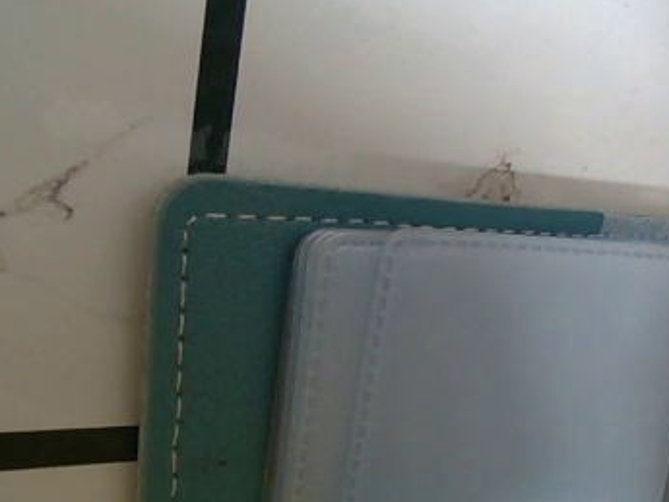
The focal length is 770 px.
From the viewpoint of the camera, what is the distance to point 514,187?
0.099 m

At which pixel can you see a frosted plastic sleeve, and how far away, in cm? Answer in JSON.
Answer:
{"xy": [487, 411], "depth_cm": 9.1}

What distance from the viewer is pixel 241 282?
7.9cm

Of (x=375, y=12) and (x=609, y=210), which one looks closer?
(x=375, y=12)

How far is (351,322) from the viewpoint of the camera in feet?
0.264

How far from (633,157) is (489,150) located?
1.05 inches

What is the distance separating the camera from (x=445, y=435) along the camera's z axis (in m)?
0.089

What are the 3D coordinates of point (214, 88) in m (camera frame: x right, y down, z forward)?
(-0.011, -0.016, 0.080)

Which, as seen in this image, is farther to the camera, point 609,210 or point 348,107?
point 609,210

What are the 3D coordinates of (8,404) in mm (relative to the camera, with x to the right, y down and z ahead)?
(-30, 15, 76)

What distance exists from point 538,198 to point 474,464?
3.6cm

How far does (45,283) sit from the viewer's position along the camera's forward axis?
75 mm

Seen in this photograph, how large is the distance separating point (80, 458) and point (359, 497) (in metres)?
0.030

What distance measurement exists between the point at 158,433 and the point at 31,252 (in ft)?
0.069

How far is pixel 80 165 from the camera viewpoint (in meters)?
0.075

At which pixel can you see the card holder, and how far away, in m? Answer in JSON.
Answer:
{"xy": [214, 392], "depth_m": 0.080}

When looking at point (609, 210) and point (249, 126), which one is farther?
point (609, 210)

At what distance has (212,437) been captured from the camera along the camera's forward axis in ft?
0.265

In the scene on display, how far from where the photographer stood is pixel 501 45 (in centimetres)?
9.4
